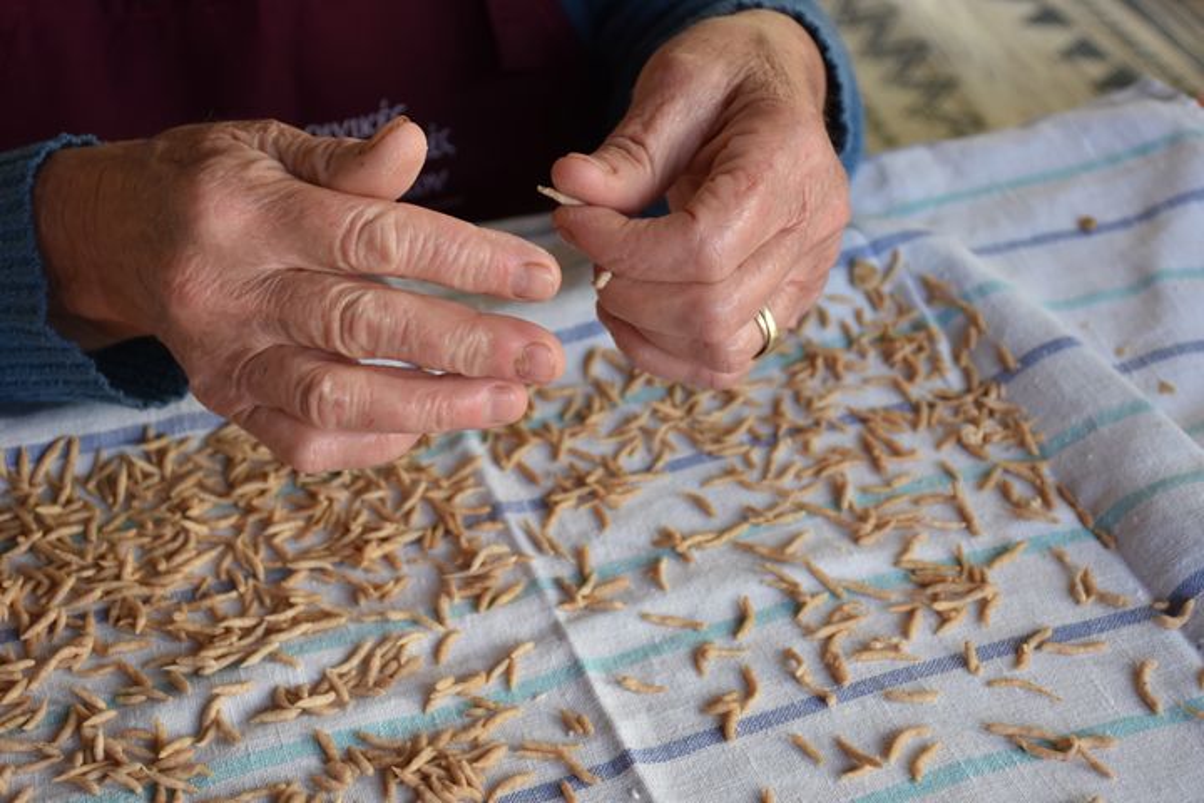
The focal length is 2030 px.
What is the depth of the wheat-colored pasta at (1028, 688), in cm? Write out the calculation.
Opposite edges: (988, 680), (1061, 697)
Actual size ≈ 2.1 cm
Size in the image = √((1061 - 988)² + (697 - 680)²) = 75 px
Distance = focal length × actual size / size in the image = 2030 × 2.1 / 75 = 56.8 cm
